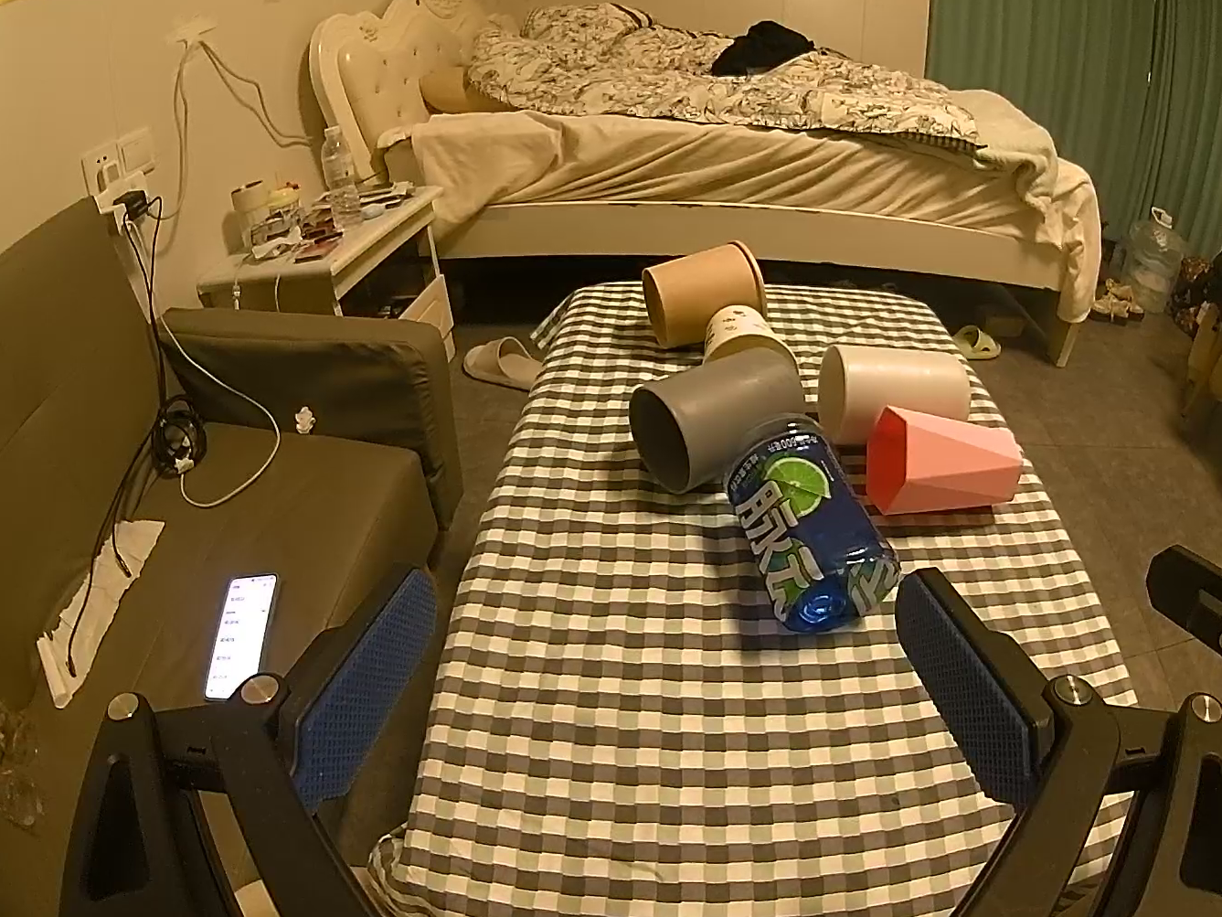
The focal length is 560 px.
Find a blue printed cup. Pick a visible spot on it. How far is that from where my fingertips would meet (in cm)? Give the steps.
Where the fingertips would meet: at (663, 558), depth ~ 13.1 cm
Blue printed cup: at (807, 530), depth ~ 25.7 cm
Ahead = object depth - fingertip depth = 25.7 - 13.1 = 12.6 cm
Right of the fingertips ~ 6.8 cm
Down from the fingertips ~ 2.2 cm
Distance = sqrt(ahead**2 + right**2 + down**2) = sqrt(12.6**2 + 6.8**2 + 2.2**2) = 14.5 cm
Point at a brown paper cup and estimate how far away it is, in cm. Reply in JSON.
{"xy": [698, 293], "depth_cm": 45.5}
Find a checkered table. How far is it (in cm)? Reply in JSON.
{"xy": [649, 701], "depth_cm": 24.6}
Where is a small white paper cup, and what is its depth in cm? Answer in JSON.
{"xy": [740, 331], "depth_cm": 39.1}
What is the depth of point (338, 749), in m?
0.065
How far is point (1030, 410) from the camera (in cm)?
125.5
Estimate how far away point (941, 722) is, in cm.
22.7
